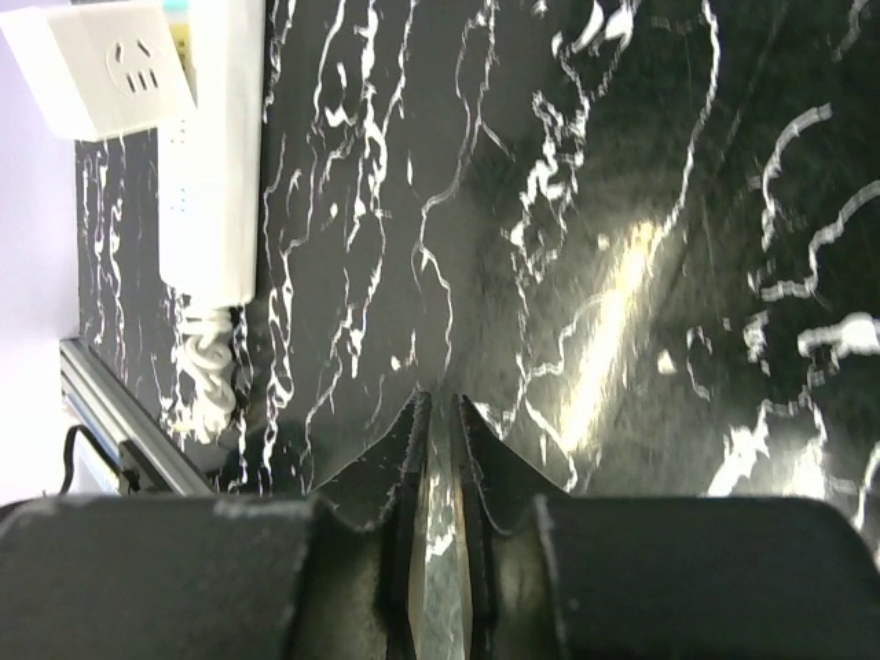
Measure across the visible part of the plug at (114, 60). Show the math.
Actual size ~ 7.7 cm
Edge pixels: (28, 82), (173, 46)
Size in the image = sqrt((173 - 28)**2 + (82 - 46)**2) = 149 px
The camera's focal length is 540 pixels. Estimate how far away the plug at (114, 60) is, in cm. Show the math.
Depth = focal length * actual size / size in the image = 540 * 7.7 / 149 = 27.9 cm
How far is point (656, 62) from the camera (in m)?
0.18
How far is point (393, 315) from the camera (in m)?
0.27
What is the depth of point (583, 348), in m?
0.21
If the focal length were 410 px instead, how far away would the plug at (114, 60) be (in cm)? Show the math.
Depth = focal length * actual size / size in the image = 410 * 7.7 / 149 = 21.2 cm
